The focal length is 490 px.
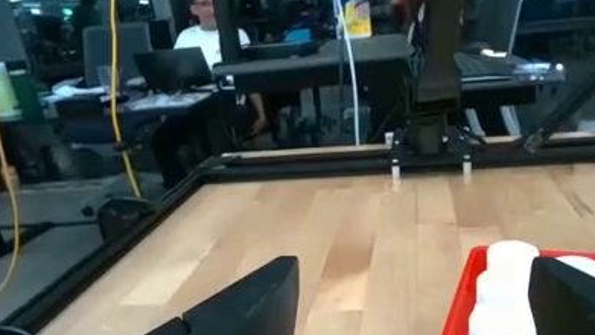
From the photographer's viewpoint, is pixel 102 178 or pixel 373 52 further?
pixel 102 178

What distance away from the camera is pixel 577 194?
0.597 meters

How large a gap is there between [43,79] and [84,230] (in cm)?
112.9

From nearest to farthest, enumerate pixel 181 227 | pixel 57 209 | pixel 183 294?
1. pixel 183 294
2. pixel 181 227
3. pixel 57 209

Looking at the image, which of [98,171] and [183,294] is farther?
[98,171]

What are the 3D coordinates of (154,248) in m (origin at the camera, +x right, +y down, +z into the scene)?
(-0.170, 0.100, 0.623)

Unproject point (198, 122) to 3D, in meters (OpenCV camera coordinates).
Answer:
(-0.477, -0.219, 2.564)

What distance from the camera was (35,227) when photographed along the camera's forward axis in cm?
363.9

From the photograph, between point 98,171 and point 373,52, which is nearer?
point 373,52

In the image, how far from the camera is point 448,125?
791mm

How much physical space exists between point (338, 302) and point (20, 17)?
185.76 inches

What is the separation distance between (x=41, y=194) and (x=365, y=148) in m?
4.307

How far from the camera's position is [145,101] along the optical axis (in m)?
2.390

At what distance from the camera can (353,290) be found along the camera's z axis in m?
0.463

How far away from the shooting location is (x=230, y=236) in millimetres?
628

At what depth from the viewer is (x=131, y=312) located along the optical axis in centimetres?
48.7

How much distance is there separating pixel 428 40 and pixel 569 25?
3.736m

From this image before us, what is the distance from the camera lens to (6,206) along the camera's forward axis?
3881mm

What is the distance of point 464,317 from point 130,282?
1.221ft

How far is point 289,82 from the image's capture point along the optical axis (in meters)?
1.175

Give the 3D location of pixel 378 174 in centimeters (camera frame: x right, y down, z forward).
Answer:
(13.2, 1.1, 78.9)

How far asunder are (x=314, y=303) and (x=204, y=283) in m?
0.130

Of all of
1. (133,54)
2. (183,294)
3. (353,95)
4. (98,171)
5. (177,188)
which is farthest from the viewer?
(98,171)
